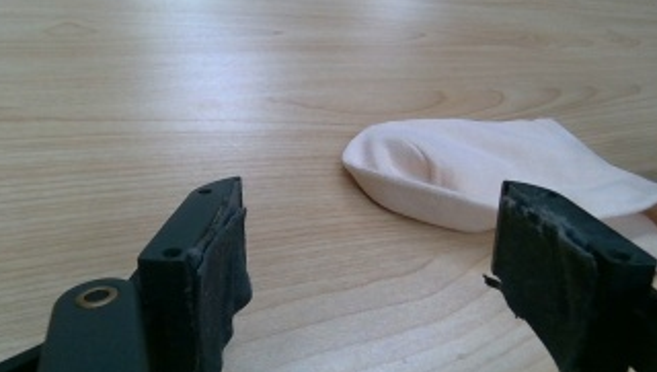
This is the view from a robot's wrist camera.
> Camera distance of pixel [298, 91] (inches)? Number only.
8.4
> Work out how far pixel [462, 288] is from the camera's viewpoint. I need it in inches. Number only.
6.2
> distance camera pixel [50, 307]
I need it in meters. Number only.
0.118
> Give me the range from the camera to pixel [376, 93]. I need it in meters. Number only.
0.228
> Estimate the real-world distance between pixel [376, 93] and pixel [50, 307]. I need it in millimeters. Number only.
169
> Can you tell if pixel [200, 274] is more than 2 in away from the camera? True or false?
true
